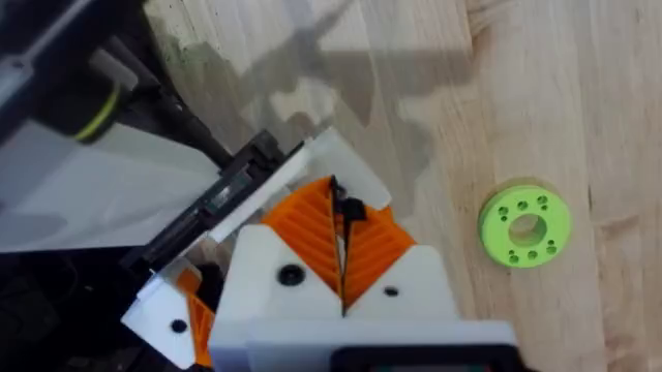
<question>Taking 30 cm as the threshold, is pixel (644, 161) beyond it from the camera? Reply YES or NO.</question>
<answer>YES</answer>
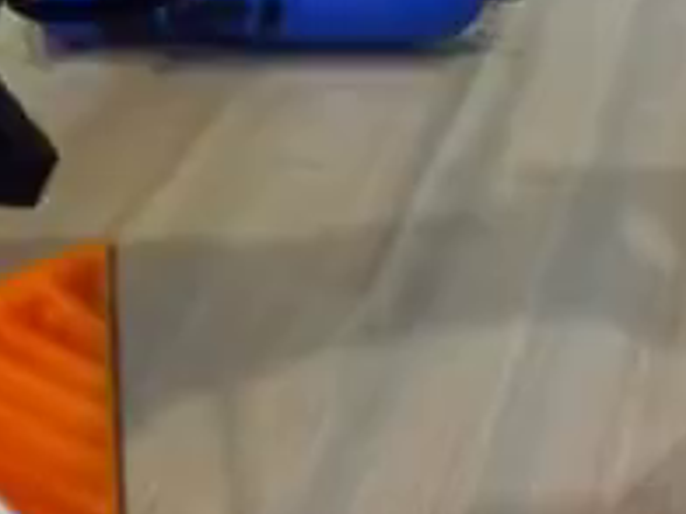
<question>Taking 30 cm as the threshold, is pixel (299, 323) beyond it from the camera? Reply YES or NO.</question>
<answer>YES</answer>
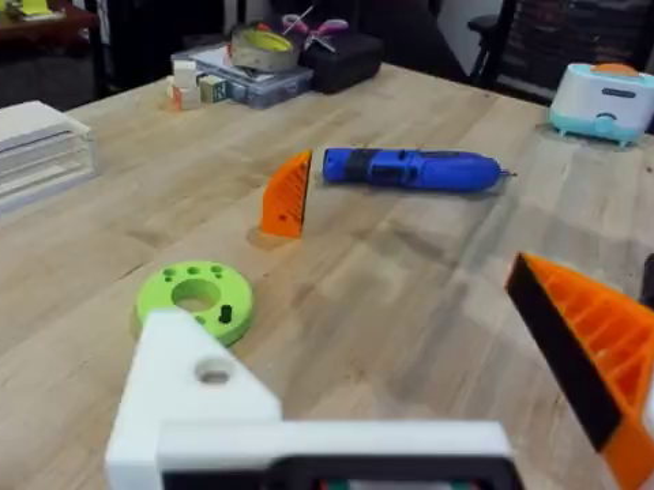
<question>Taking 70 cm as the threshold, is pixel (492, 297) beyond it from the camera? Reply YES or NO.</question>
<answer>NO</answer>
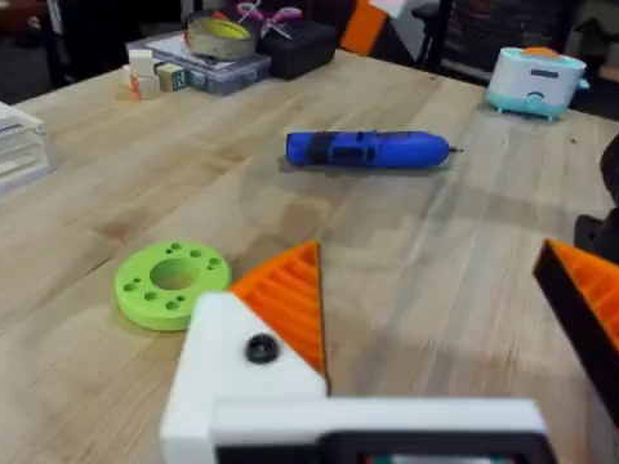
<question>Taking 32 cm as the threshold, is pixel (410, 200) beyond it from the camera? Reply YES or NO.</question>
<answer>YES</answer>
